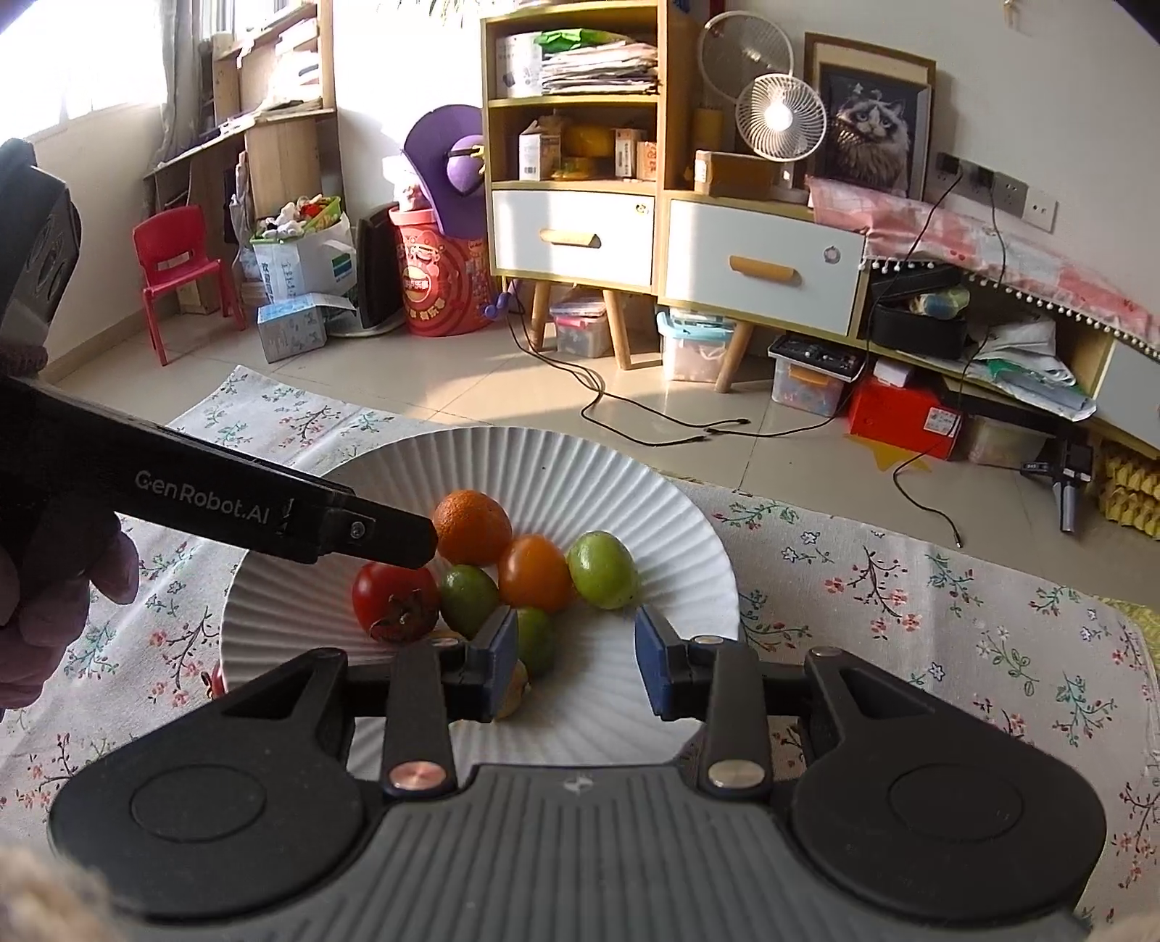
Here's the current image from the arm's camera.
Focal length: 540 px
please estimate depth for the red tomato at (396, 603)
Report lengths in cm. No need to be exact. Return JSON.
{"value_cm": 19}
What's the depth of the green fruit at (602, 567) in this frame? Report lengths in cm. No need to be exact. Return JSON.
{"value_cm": 21}
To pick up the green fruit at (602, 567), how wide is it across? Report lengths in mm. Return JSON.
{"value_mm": 25}
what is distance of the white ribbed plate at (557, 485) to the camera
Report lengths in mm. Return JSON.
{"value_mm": 263}
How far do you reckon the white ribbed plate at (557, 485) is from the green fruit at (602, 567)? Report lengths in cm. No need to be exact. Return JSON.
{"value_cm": 7}
